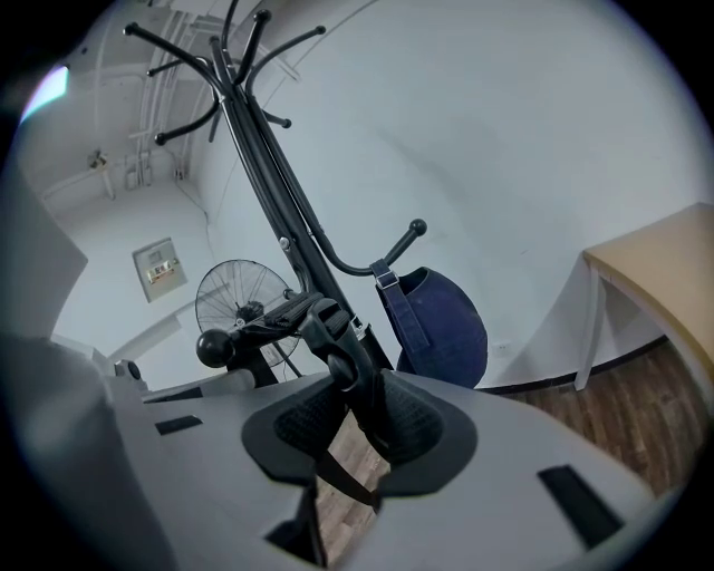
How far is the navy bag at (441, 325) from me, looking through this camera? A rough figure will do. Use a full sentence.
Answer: From where the picture was taken, the navy bag at (441, 325) is about 17 cm away.
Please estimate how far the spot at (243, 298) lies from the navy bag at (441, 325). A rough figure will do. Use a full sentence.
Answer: distance from the spot at (243, 298) to the navy bag at (441, 325) is roughly 129 cm
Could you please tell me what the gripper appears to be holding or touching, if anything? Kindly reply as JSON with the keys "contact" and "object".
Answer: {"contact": true, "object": "a black strap or buckle-like piece between the fingertips"}
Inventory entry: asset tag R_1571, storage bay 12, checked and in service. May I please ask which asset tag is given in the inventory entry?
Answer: The asset tag given is R_1571.
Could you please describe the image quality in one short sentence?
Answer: The photo has strong fisheye distortion with dark corners, and looks a little soft under fairly even indoor light.
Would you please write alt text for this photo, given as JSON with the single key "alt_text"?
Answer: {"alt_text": "Fisheye view from a gripper facing a black coat stand in a white-walled room, with a fan behind it and a wooden-topped table to the right."}
